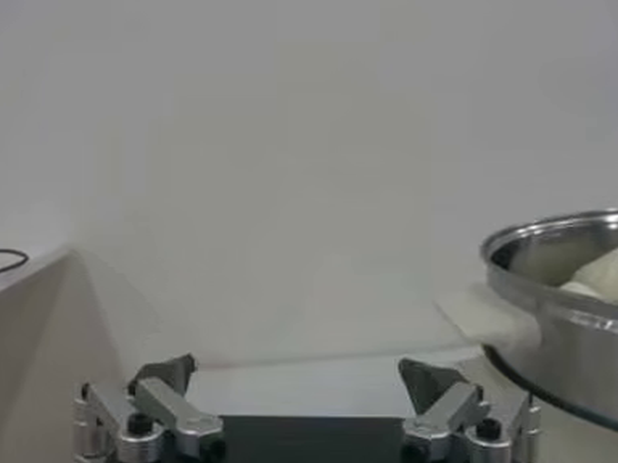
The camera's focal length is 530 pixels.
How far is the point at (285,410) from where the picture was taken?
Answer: ~62 centimetres
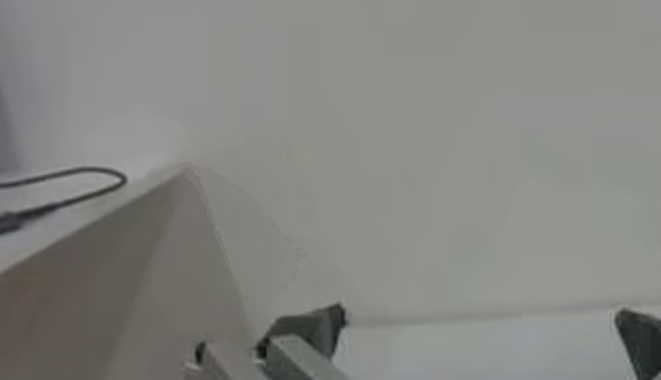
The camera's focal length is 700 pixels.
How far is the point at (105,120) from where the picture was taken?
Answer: ~78 centimetres
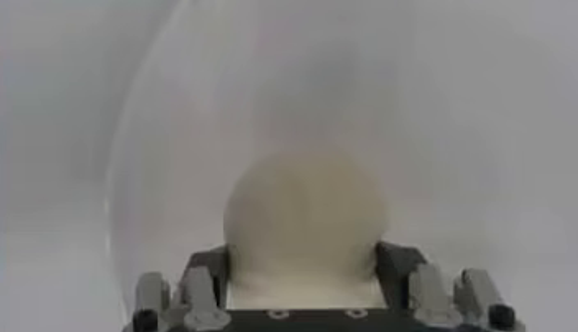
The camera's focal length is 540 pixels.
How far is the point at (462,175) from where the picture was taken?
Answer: ~27 centimetres
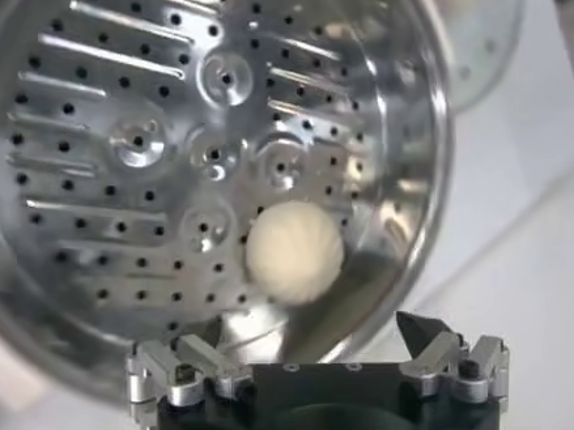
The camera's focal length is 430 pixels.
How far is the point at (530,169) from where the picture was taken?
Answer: ~62 centimetres
